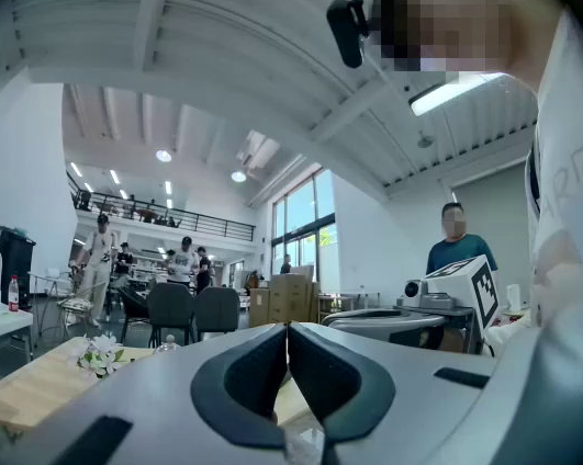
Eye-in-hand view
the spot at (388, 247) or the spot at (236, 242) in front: the spot at (388, 247)
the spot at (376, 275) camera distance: 9.8 ft
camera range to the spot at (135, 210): 15.6 ft
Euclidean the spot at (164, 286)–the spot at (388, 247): 11.2 ft
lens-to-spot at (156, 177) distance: 16.6 ft
